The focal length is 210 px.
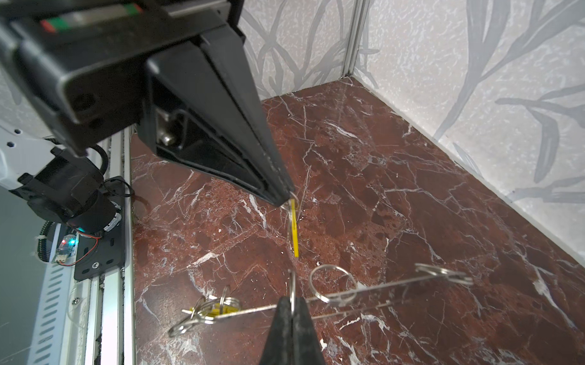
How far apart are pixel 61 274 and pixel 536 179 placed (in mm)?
888

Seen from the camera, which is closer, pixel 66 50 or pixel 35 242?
pixel 66 50

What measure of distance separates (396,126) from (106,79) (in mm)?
643

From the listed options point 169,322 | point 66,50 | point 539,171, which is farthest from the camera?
point 539,171

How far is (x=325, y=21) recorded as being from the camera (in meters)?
0.664

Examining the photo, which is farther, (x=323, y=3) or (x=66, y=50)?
(x=323, y=3)

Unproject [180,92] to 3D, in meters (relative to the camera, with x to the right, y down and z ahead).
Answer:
(-0.042, -0.031, 0.080)

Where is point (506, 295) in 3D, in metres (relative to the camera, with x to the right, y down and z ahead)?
(0.345, 0.171, 0.351)

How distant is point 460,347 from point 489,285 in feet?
0.382

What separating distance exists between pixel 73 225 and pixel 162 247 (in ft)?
0.460

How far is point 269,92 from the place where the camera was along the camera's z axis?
0.742 metres

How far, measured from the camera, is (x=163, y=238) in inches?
15.46

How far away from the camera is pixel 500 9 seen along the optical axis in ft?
1.353

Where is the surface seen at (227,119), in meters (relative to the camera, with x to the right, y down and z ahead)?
(-0.028, -0.025, 0.093)

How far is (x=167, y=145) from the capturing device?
11.4cm

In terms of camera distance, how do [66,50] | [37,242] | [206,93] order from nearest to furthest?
[66,50] → [206,93] → [37,242]

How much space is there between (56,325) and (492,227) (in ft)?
2.473

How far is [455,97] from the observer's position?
0.523m

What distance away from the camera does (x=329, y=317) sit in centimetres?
32.6

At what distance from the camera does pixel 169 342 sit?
302mm

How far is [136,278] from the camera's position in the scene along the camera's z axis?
0.352 metres

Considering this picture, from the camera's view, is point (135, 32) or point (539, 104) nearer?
point (135, 32)

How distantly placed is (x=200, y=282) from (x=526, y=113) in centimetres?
66.9
